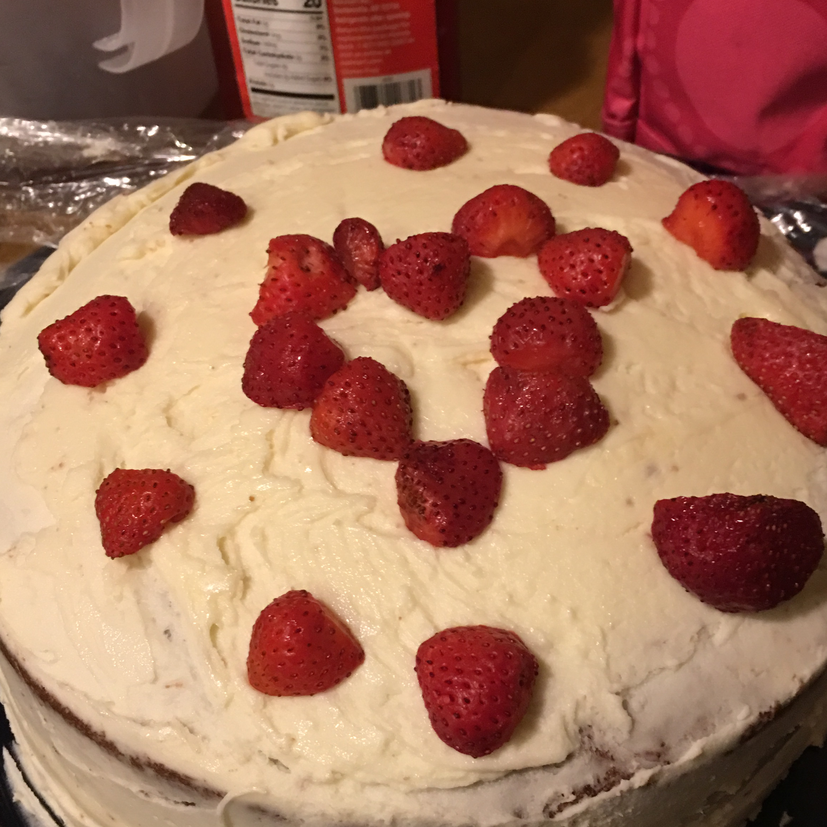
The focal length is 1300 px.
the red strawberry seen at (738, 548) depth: 29.0 cm
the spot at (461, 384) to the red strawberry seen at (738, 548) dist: 8.2 cm
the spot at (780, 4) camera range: 42.6 cm
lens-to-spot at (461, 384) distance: 33.1 cm
